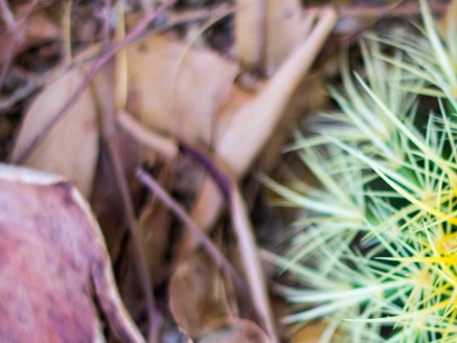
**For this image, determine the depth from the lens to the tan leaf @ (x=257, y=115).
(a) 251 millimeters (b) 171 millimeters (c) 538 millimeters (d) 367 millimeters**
c

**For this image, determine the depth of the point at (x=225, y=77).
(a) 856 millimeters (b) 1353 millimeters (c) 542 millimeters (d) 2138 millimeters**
c

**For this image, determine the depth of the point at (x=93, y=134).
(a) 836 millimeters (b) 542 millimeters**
b

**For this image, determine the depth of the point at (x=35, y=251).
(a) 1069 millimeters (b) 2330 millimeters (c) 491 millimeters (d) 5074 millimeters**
c

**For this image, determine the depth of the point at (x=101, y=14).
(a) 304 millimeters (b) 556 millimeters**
b

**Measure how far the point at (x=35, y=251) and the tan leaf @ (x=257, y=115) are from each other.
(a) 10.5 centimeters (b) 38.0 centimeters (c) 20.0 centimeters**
a

